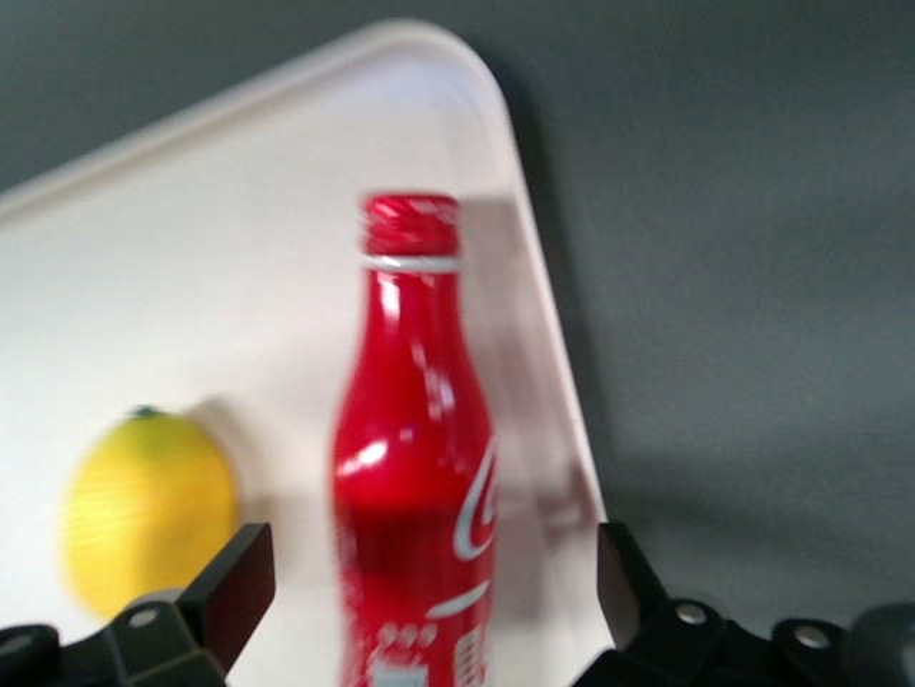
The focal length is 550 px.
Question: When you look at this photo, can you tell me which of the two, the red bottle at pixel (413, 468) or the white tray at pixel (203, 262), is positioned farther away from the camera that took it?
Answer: the white tray

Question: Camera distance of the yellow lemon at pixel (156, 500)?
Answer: 0.181 meters

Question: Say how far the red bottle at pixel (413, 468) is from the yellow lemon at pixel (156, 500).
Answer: 0.096 meters

